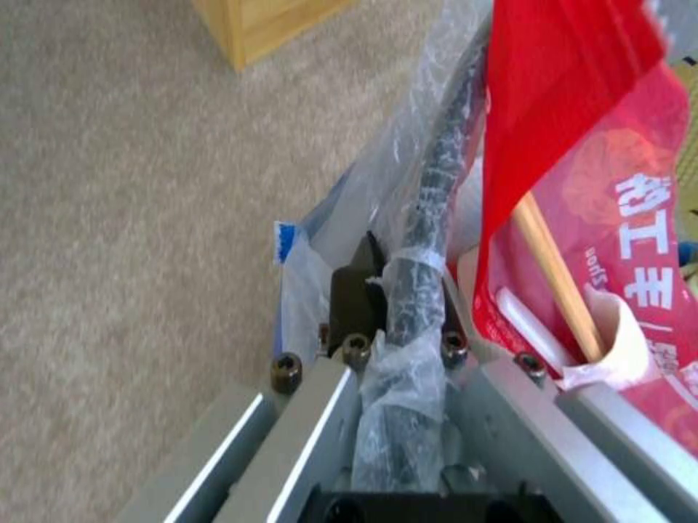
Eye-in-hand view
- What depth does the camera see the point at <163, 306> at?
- 0.375 metres.
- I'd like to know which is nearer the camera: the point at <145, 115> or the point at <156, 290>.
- The point at <156, 290>.
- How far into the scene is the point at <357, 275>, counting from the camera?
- 0.129 metres.
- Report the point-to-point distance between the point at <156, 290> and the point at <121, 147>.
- 0.148 metres.
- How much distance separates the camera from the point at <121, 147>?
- 0.422 metres.
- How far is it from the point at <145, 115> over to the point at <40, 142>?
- 0.113 metres.
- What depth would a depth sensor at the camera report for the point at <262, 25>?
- 0.471 metres.
